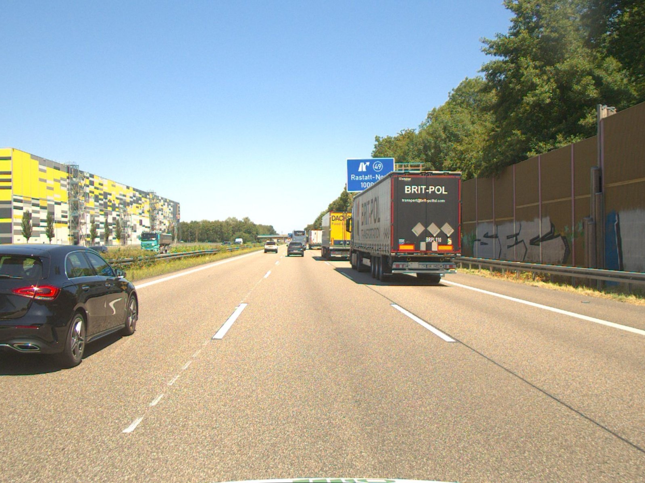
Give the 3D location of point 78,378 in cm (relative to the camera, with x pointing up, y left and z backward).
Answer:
(-146, 272, -722)

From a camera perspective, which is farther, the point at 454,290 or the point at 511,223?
the point at 511,223

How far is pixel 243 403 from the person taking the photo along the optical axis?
6.25 metres

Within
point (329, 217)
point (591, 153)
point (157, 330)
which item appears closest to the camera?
point (157, 330)

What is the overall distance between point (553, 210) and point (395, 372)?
1089 inches

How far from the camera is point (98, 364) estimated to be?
26.5 ft

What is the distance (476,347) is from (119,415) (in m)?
5.70

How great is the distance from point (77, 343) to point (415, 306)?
888cm

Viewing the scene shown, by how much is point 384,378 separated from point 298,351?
2.09 metres

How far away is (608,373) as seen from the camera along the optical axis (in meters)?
7.95

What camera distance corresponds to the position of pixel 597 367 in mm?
8337

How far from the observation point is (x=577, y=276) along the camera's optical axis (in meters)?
25.5

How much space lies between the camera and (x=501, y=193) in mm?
41337

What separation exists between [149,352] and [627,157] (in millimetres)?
19605

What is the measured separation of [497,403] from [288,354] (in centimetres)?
348

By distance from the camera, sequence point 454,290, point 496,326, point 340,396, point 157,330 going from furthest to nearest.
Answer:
1. point 454,290
2. point 496,326
3. point 157,330
4. point 340,396

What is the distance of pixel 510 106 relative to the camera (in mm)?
41878

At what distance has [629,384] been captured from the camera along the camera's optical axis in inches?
289

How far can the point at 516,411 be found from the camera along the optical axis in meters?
6.05

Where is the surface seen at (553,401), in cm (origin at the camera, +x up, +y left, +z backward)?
(-150, -227, -645)

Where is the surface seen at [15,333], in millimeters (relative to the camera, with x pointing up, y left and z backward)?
(-829, 2914, -6127)

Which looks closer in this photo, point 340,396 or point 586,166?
point 340,396

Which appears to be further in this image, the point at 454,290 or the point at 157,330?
the point at 454,290
